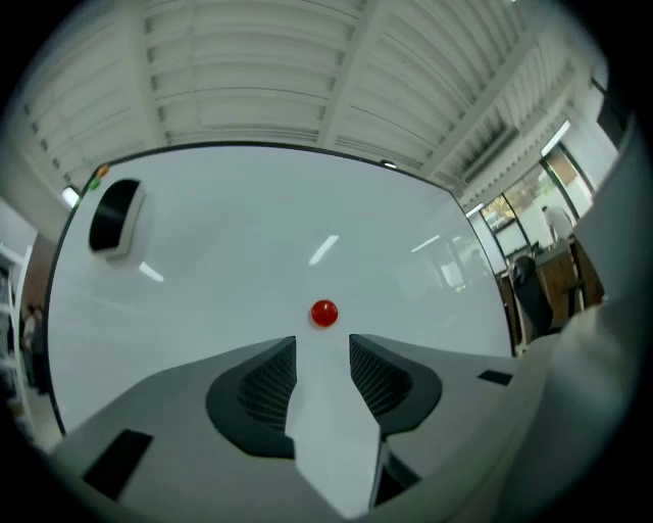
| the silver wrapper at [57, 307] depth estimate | Silver wrapper not visible |
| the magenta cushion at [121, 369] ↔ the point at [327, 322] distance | No magenta cushion in this image |
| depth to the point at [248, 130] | 1065 mm |
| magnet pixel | [324, 313] |
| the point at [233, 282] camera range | 152 mm |
